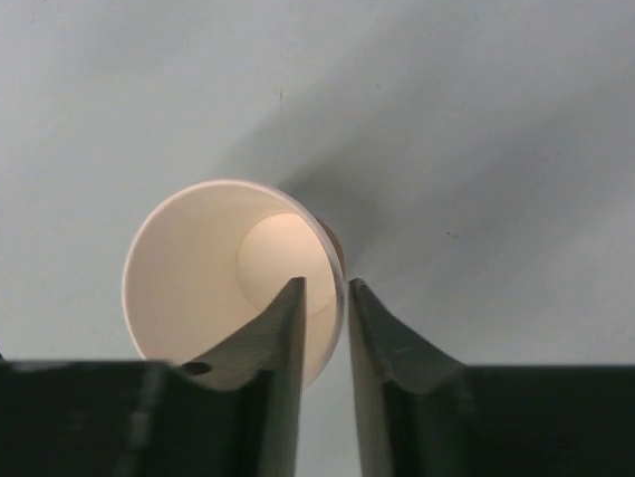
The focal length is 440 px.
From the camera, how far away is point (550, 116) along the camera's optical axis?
21.7 cm

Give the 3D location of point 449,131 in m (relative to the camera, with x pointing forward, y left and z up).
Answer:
(0.228, -0.070, 0.056)

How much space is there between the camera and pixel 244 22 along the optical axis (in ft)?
0.810

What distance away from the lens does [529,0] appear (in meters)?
0.215

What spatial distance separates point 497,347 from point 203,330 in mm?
152

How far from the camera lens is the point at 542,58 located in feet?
0.708

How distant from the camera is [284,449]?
0.284 feet

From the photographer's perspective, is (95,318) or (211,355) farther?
(95,318)

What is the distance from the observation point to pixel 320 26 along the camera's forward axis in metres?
0.238

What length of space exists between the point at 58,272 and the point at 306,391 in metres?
0.177

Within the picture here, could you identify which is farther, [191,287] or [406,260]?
[406,260]

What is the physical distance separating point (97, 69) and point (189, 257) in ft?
0.493

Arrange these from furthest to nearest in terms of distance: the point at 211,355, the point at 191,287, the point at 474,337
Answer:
the point at 474,337 > the point at 191,287 > the point at 211,355

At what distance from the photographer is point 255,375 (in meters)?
0.071

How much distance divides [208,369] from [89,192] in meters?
0.240

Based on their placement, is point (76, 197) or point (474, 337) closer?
point (474, 337)

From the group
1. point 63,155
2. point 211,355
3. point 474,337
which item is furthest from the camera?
point 63,155

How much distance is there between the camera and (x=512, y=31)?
21.8cm

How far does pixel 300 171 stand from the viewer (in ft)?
0.808

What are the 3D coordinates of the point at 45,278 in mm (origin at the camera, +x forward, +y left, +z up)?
(287, 177, -26)

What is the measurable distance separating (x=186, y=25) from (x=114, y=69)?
5.3cm

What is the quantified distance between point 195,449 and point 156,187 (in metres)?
0.243

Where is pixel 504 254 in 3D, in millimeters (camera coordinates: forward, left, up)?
(226, -99, -8)
